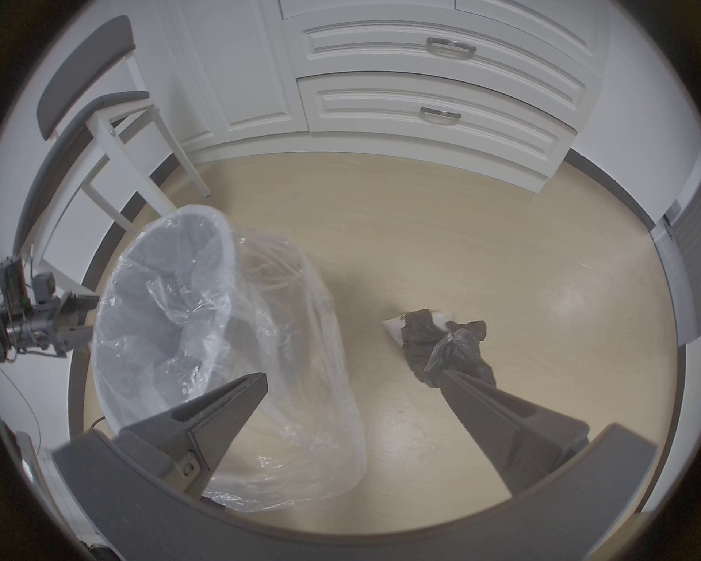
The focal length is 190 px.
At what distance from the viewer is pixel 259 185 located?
21.48 inches

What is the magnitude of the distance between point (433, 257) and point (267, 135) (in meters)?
0.71

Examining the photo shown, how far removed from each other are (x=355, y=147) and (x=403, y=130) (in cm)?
17.6

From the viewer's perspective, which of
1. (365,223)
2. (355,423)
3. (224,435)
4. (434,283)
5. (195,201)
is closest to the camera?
(224,435)

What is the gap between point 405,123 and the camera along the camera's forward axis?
0.43m

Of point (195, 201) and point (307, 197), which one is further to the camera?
point (195, 201)

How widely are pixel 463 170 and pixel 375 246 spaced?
16.93 inches

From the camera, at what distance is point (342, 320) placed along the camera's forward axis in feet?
1.09

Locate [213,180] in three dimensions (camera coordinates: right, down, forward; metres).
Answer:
(-0.567, -0.412, 0.614)

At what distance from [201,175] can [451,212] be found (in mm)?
1016

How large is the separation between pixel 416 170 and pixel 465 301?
41.4cm

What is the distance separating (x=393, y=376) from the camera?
0.933 feet

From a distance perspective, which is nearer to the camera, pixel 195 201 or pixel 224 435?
pixel 224 435

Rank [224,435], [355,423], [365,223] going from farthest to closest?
[365,223]
[355,423]
[224,435]

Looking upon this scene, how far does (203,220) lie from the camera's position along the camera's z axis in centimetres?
14.3

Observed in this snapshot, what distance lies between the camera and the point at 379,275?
0.37 m

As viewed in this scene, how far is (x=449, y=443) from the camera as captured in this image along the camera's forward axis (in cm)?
22.5

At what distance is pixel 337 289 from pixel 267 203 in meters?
0.35

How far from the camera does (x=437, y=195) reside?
45.2 cm

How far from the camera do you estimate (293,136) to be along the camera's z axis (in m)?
0.55

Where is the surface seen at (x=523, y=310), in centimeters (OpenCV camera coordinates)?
(35.3, 6.1, 30.2)

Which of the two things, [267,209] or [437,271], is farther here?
[267,209]

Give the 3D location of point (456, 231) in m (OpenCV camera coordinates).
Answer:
(0.247, -0.116, 0.397)
